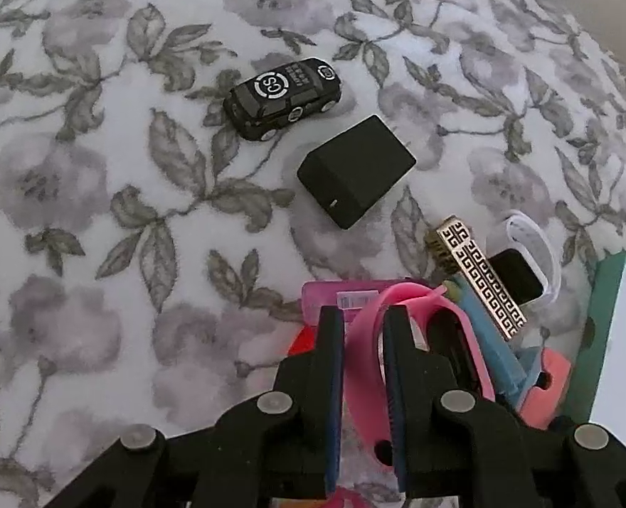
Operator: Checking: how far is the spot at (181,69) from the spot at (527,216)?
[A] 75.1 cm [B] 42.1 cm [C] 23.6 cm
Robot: C
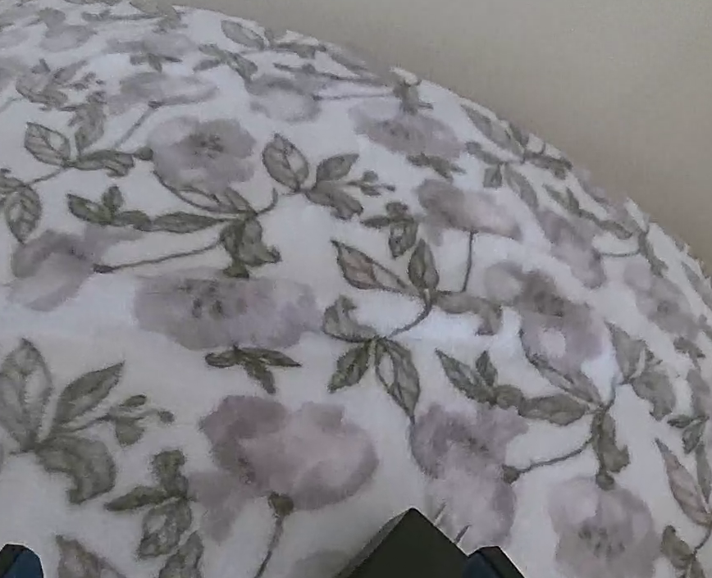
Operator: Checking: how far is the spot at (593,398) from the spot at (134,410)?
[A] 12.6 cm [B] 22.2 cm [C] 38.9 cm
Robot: B
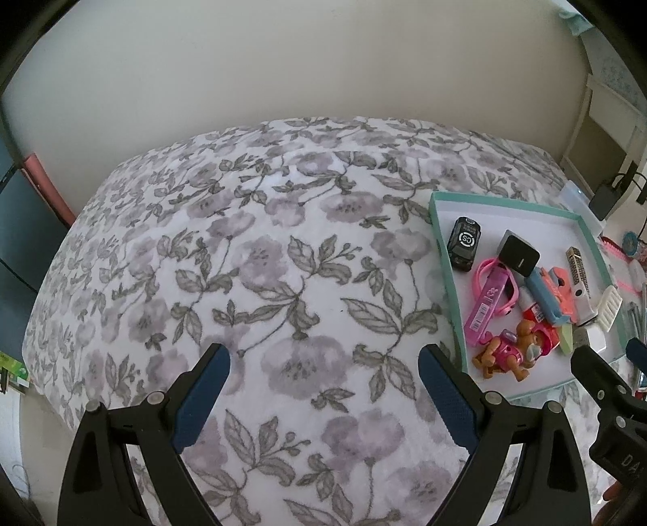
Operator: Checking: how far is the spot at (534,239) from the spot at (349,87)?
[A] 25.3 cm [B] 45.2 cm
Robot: B
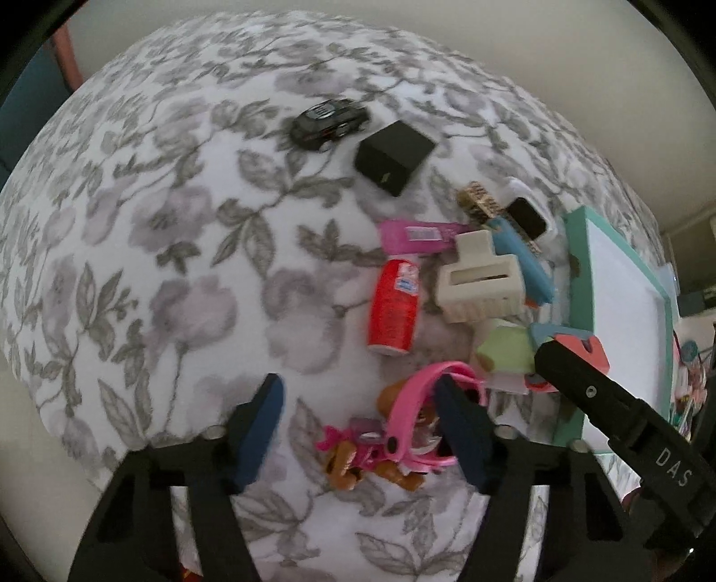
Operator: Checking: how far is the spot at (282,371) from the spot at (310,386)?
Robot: 1.8 cm
